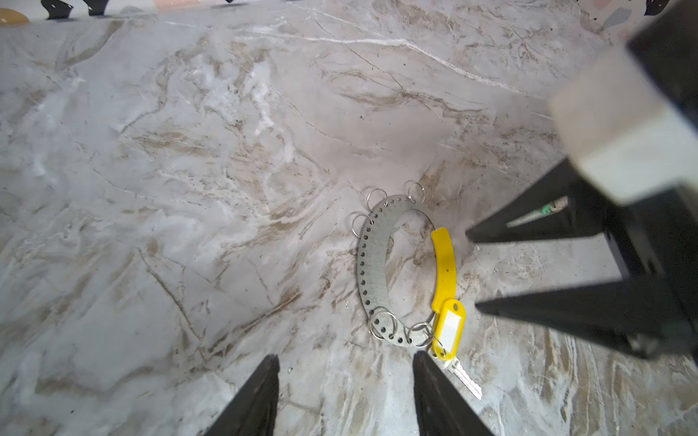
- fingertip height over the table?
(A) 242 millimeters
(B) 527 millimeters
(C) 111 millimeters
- C
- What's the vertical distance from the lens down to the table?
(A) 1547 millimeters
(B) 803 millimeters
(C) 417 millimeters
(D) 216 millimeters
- D
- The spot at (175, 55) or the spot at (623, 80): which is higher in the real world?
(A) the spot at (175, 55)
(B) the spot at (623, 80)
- B
